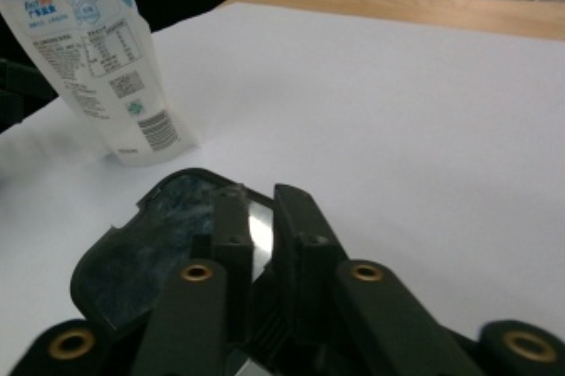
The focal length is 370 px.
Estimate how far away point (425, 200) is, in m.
0.21
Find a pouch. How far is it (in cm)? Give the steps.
Position in the image: (106, 78)
Edge pixels: (58, 93), (150, 31)
Size in pixels = sqrt((150 - 58)^2 + (93 - 31)^2) = 111 px
Real size: about 7.7 cm
Distance from the camera = focal length * real size / size in pixels = 370 * 7.7 / 111 = 25.7 cm
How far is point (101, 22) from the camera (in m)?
0.22
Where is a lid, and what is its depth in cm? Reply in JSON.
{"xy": [145, 247], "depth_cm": 14.1}
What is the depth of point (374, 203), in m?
0.22
